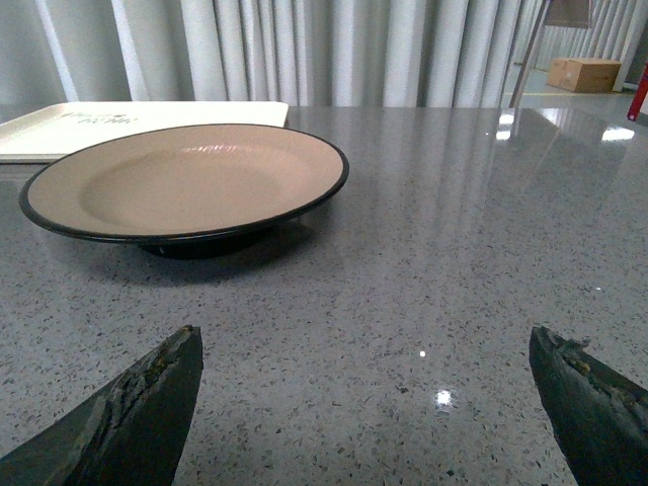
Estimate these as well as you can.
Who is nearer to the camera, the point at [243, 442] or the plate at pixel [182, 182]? The point at [243, 442]
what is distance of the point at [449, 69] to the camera Around 0.678 m
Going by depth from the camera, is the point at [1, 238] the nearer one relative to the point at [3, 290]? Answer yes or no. No
